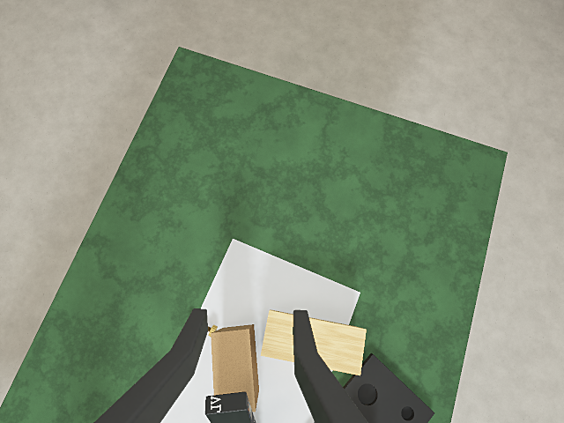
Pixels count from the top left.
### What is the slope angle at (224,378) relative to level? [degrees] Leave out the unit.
0

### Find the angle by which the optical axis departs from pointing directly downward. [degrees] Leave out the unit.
14

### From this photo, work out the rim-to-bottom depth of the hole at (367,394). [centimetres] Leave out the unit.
0.9

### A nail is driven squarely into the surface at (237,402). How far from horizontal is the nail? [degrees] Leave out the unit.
61

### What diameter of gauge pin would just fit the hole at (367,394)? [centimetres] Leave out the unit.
3.2

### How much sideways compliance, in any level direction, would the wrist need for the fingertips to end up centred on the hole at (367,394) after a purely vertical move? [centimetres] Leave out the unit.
20.6

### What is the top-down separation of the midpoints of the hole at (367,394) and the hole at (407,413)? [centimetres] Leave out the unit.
6.8

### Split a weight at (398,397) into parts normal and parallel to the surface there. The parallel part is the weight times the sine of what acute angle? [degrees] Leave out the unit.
0

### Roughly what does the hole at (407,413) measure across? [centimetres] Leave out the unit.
2.1

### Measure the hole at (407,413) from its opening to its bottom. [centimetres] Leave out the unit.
1.1

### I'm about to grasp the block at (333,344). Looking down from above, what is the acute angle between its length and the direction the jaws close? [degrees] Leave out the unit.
10

